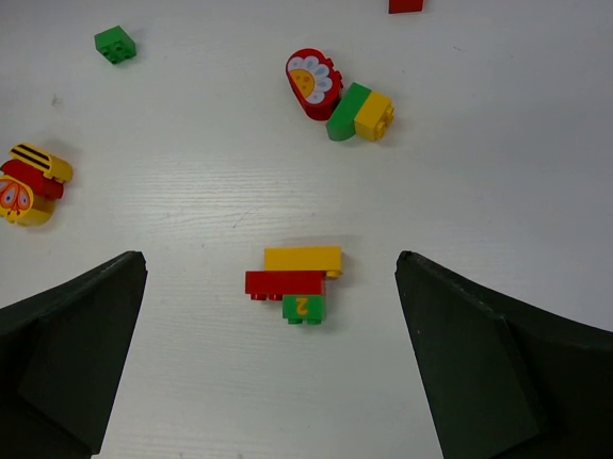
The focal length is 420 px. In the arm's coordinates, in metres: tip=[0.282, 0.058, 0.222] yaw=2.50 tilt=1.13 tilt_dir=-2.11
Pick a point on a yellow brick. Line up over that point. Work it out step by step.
Yellow brick: at (318, 257)
Spot straight below the gripper: (332, 291)
Offset right in the picture: about -0.007 m
Offset up in the picture: about 0.026 m
Picture right, in the arm's axes = (cos(yaw), sin(yaw)) = (cos(2.50), sin(2.50)) = (-0.801, 0.598)
Picture up, in the arm's axes = (-sin(yaw), cos(yaw)) = (-0.598, -0.801)
Move = offset right * picture right + offset up * picture up = -0.007 * (-0.801, 0.598) + 0.026 * (-0.598, -0.801) = (-0.010, -0.025) m
Goal = tip + move = (0.282, 0.058) + (-0.010, -0.025) = (0.272, 0.033) m
Length of the move = sqrt((-0.010)^2 + (-0.025)^2) = 0.027 m
Lined up before moving (within 0.02 m)? 0.027 >= 0.02, so no
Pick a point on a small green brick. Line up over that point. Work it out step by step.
Small green brick: at (114, 43)
Spot straight below the gripper: (332, 291)
Offset right in the picture: about -0.217 m
Offset up in the picture: about 0.264 m
Picture right, in the arm's axes = (cos(yaw), sin(yaw)) = (cos(2.50), sin(2.50)) = (-0.801, 0.598)
Picture up, in the arm's axes = (-sin(yaw), cos(yaw)) = (-0.598, -0.801)
Move = offset right * picture right + offset up * picture up = -0.217 * (-0.801, 0.598) + 0.264 * (-0.598, -0.801) = (0.016, -0.341) m
Goal = tip + move = (0.282, 0.058) + (0.016, -0.341) = (0.298, -0.283) m
Length of the move = sqrt(0.016^2 + (-0.341)^2) = 0.341 m
Lined up before moving (within 0.02 m)? 0.341 >= 0.02, so no
